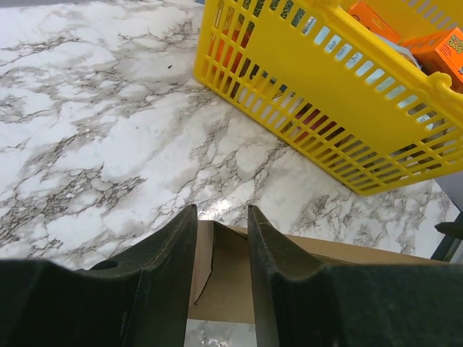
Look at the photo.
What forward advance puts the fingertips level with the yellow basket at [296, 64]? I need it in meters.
about 0.262m
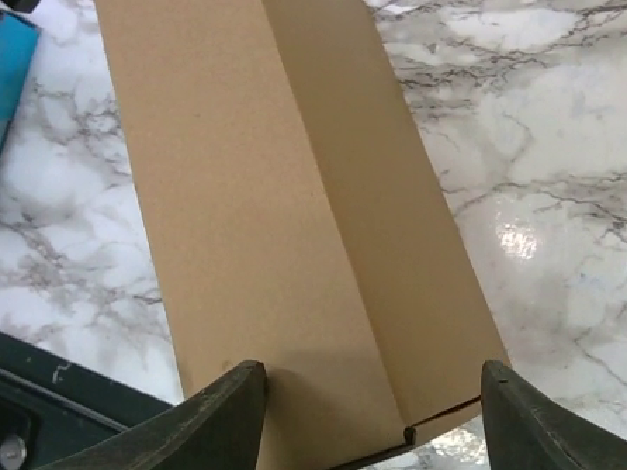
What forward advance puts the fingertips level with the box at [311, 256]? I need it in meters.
about 0.029m
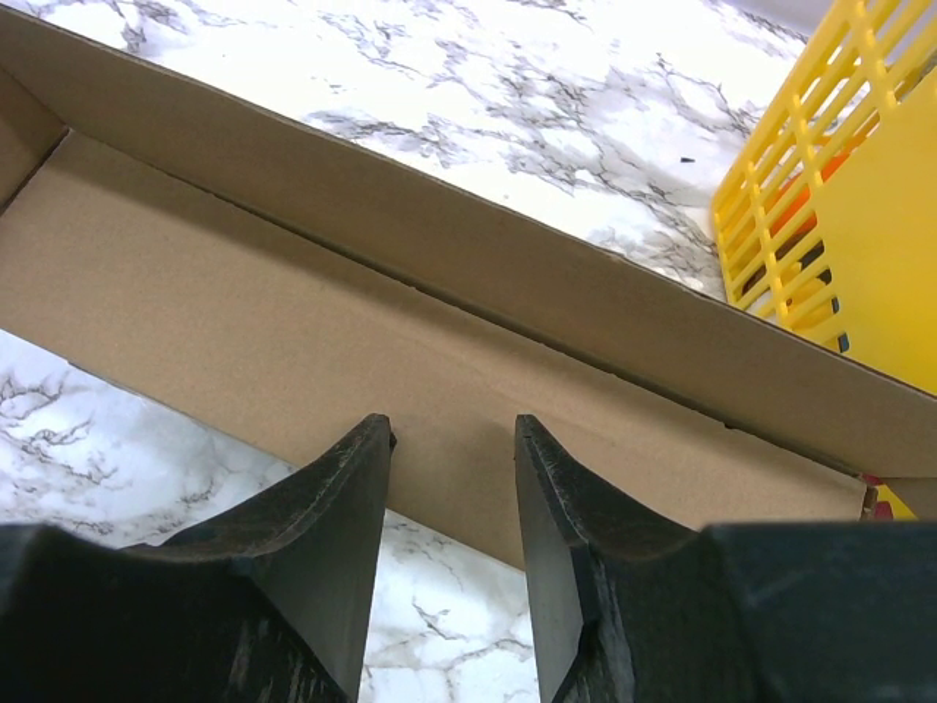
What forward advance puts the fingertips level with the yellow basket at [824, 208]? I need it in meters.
about 0.142m
